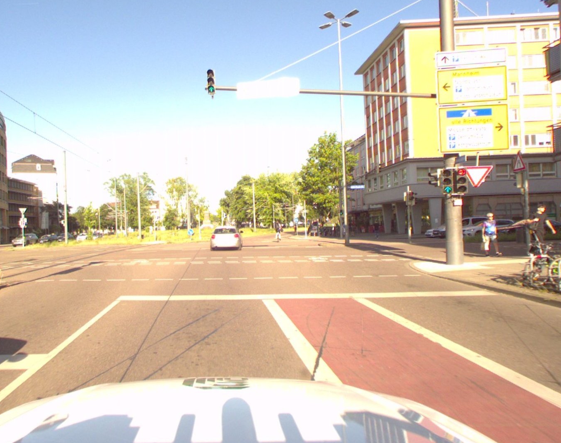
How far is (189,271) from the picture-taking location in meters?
12.8

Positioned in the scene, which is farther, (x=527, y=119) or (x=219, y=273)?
(x=527, y=119)

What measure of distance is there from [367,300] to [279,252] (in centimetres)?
1243

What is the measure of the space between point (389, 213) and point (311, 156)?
16325 millimetres

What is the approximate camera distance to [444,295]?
29.3 ft

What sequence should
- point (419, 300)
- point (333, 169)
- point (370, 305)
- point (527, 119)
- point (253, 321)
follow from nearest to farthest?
point (253, 321) → point (370, 305) → point (419, 300) → point (527, 119) → point (333, 169)

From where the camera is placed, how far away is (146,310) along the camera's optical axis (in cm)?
700

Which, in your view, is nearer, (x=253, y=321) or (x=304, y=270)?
(x=253, y=321)

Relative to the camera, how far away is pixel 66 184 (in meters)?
43.9

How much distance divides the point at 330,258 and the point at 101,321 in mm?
12062

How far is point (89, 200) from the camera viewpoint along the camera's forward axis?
49.7m

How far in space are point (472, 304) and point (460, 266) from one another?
5850mm

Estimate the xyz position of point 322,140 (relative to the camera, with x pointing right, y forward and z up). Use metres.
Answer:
(5.08, 56.18, 10.71)

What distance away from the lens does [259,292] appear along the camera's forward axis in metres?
8.95

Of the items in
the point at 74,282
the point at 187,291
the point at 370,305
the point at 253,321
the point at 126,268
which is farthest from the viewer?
the point at 126,268

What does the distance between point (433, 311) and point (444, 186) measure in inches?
1638

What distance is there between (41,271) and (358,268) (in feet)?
35.6

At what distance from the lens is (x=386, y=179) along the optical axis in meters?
52.2

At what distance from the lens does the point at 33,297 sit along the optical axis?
7771 millimetres

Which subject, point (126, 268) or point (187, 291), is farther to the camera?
point (126, 268)

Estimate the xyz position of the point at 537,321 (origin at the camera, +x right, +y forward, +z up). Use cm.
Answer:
(379, 689, -150)

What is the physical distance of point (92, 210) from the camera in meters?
49.7

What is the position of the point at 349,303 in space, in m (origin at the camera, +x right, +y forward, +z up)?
(1.23, 8.02, -1.55)
